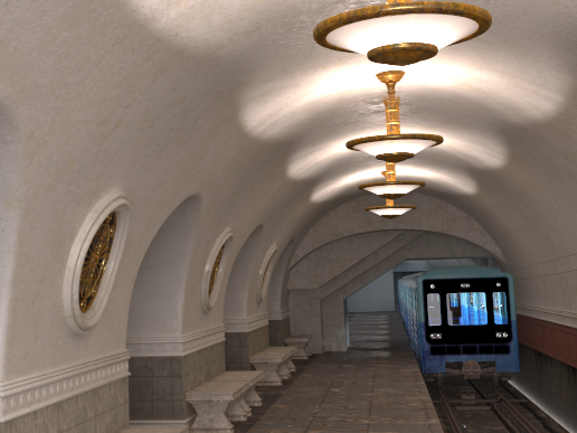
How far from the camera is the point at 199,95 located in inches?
328

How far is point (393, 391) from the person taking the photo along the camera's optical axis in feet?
56.2

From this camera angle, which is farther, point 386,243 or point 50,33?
point 386,243

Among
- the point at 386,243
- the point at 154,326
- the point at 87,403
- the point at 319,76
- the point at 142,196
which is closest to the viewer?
the point at 87,403

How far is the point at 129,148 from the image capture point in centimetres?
784

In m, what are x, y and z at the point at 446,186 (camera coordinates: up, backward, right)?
(0.65, -21.38, 3.31)

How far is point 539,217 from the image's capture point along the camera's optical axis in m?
16.9

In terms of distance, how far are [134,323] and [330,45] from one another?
7.37 meters

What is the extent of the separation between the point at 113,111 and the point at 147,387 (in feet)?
20.6

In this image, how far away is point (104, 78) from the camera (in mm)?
6369

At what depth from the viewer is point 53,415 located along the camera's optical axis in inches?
297

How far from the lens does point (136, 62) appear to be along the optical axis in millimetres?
6587

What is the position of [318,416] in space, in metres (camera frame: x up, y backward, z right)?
(-2.75, -14.02, 0.39)

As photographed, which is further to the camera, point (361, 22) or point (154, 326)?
point (154, 326)

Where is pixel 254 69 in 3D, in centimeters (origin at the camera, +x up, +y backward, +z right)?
(129, -870, -30)

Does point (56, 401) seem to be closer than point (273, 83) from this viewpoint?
Yes

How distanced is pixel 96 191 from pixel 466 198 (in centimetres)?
1511

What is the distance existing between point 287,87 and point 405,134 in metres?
1.26

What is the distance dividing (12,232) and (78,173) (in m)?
0.86

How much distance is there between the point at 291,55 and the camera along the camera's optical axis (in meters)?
8.82

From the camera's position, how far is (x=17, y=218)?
6.35 m

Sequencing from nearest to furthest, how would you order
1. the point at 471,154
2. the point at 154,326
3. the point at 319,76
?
the point at 319,76
the point at 154,326
the point at 471,154

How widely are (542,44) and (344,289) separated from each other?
62.7ft
